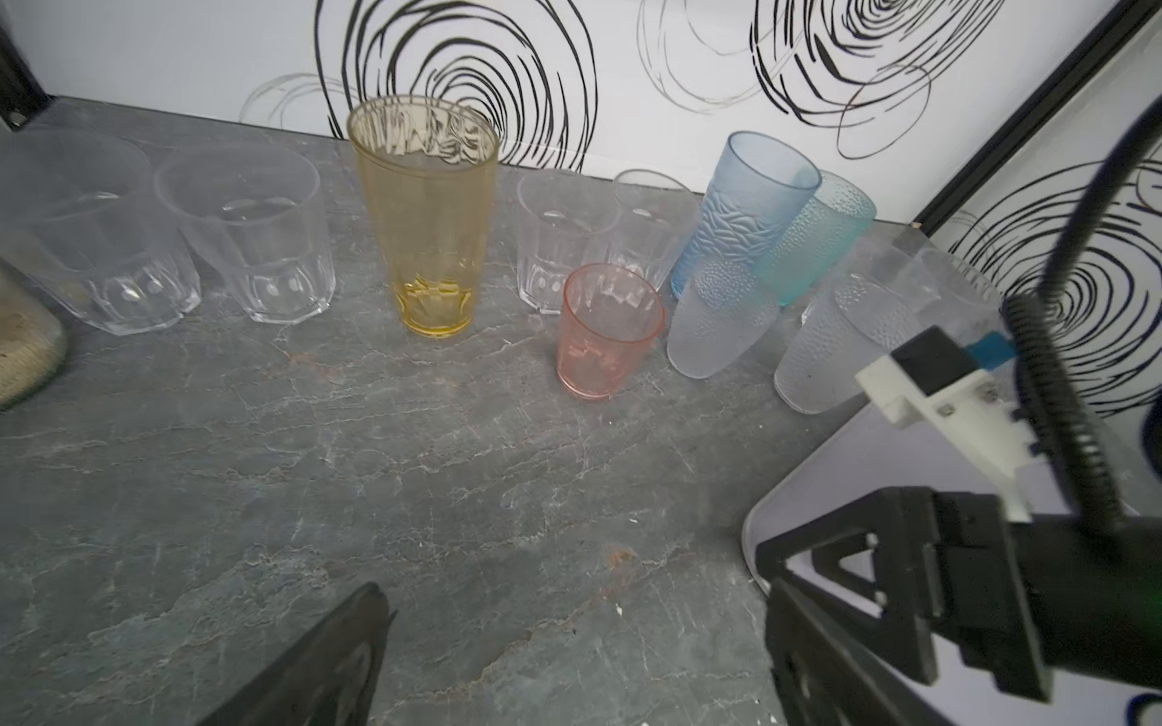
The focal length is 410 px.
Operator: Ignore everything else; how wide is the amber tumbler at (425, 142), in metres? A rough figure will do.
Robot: 0.08
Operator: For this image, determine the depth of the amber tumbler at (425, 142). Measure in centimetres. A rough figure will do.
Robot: 27
